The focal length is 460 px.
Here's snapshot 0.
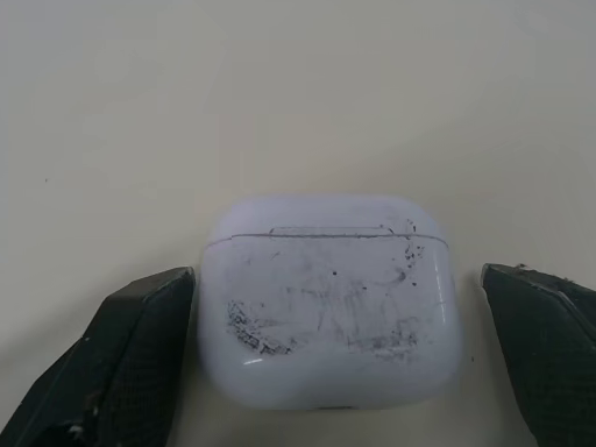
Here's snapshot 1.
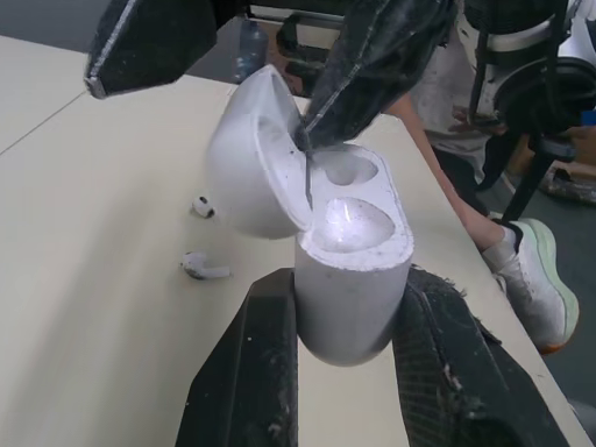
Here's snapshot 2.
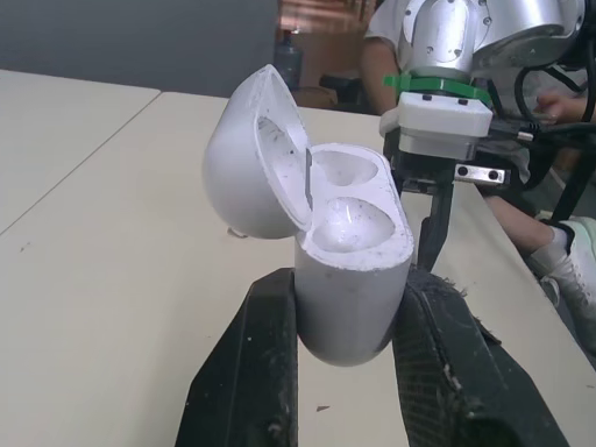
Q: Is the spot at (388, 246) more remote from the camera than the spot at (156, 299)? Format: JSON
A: {"value": false}
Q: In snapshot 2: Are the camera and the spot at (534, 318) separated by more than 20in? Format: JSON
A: {"value": false}
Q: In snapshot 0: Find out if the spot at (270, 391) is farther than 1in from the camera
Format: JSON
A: {"value": true}
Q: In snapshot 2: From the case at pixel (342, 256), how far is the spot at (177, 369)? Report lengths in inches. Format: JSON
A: {"value_in": 7.3}
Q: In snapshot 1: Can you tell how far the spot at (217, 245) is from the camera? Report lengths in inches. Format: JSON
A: {"value_in": 12.2}
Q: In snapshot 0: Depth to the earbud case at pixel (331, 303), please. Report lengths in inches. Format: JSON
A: {"value_in": 3.3}
